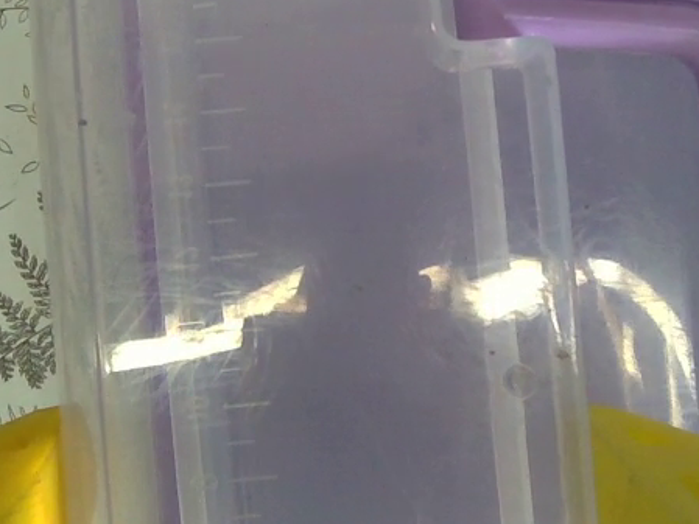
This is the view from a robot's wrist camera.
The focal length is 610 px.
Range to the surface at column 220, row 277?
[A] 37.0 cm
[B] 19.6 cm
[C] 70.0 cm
[B]
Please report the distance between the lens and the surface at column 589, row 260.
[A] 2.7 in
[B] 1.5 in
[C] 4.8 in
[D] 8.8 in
[D]
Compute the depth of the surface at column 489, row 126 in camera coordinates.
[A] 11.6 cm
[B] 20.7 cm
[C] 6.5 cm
[B]
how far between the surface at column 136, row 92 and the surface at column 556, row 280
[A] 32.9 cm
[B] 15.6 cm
[B]
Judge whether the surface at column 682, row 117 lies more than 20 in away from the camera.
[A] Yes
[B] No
[B]
